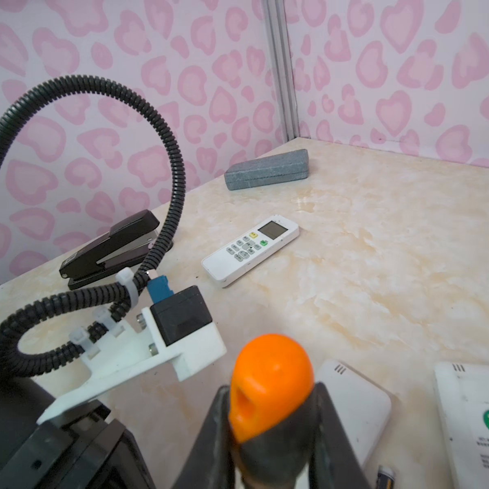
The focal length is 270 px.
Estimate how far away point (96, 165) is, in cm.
54.2
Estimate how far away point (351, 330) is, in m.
0.249
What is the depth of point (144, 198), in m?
0.615
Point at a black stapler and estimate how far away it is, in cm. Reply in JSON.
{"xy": [119, 250], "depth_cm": 39.9}
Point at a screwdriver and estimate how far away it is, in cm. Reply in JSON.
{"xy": [271, 389], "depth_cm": 6.8}
